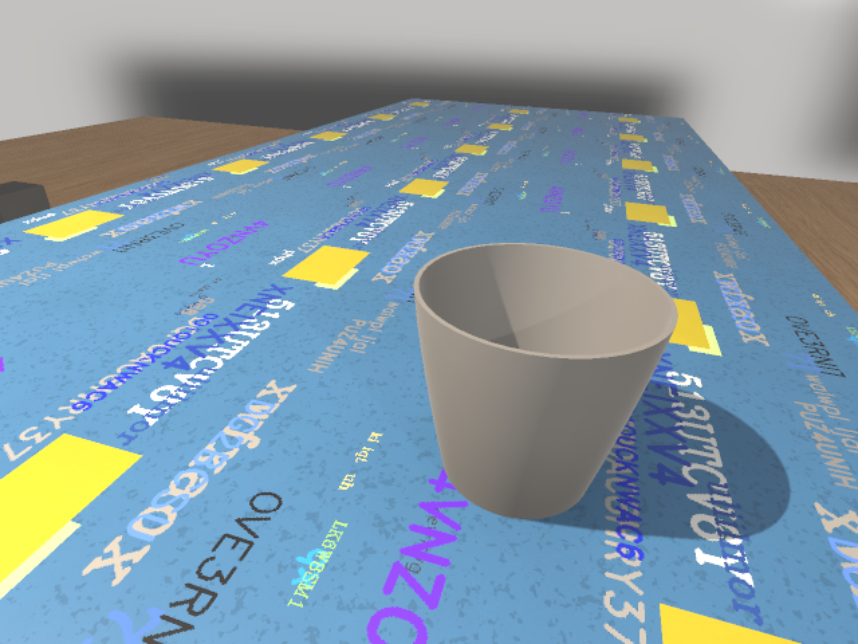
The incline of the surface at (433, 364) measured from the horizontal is 81°.
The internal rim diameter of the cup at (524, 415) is 7.0 cm.
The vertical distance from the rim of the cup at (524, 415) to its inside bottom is 6.3 cm.
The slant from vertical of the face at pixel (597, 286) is 7°.
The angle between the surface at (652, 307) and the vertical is 6°.
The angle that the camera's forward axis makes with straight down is 61°.
